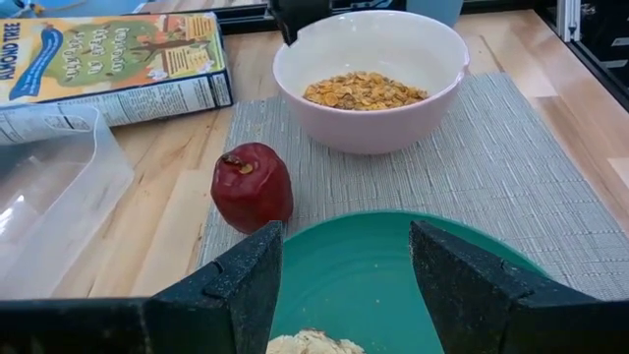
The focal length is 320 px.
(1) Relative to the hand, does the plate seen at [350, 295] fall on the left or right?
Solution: Right.
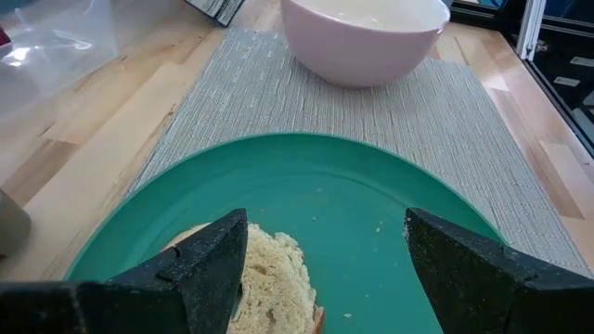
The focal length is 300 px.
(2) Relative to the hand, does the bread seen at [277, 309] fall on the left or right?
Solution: Left.
